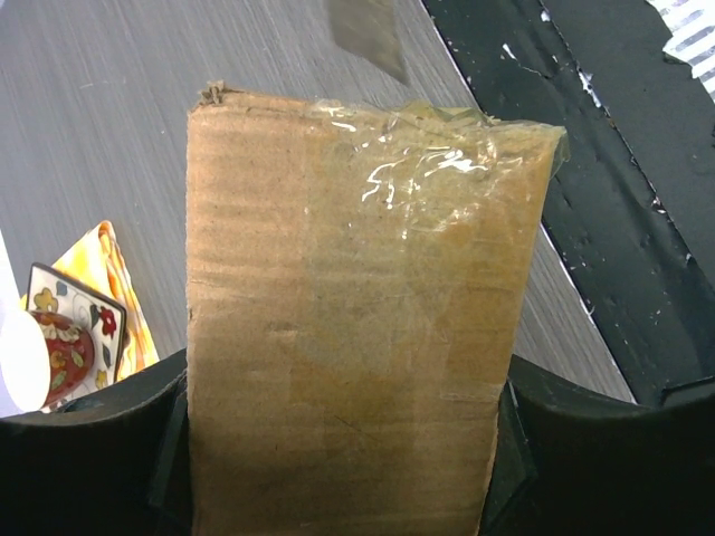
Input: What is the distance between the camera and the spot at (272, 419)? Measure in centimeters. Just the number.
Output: 7.9
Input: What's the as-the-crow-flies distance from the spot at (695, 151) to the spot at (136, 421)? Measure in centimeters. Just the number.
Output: 29.2
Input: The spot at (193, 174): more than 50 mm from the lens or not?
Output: Yes
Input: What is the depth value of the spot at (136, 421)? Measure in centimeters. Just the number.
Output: 6.4
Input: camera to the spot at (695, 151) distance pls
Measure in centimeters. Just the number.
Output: 23.8
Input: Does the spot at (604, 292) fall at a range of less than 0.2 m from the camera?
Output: No
